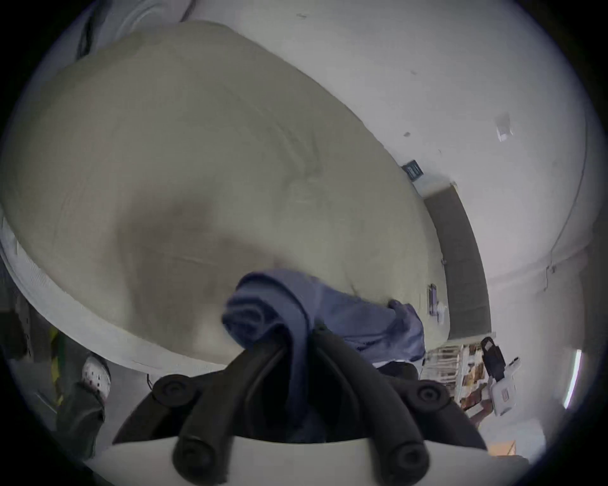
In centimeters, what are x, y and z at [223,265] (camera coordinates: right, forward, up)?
(-9.6, 19.8, -2.6)

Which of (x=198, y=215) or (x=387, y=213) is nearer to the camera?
(x=198, y=215)

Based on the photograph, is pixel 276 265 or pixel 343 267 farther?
pixel 343 267

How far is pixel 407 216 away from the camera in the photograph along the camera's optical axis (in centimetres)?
74.3

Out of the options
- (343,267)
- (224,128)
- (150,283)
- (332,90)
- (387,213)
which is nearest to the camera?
(150,283)

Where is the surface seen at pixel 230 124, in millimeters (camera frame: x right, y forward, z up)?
(-132, 259, 213)

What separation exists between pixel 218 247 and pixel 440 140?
4.720ft

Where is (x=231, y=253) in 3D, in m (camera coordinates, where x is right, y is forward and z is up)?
(-0.089, 0.210, -0.012)

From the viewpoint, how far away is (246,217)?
23.8 centimetres

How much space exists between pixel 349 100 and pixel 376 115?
190 millimetres

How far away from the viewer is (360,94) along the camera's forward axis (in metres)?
0.77

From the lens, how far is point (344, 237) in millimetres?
368

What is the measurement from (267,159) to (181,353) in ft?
1.02

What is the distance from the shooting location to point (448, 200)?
1073mm

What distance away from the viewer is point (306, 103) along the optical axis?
482mm

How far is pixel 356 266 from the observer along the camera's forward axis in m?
0.37

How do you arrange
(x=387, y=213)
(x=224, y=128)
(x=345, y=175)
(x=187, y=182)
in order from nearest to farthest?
(x=187, y=182), (x=224, y=128), (x=345, y=175), (x=387, y=213)

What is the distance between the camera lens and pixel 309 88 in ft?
1.92

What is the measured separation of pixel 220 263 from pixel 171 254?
5.9 centimetres

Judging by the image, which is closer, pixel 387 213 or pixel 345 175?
pixel 345 175

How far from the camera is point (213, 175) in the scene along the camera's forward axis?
220mm

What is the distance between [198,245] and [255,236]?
0.08 metres

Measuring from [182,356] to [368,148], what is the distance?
91.3 centimetres
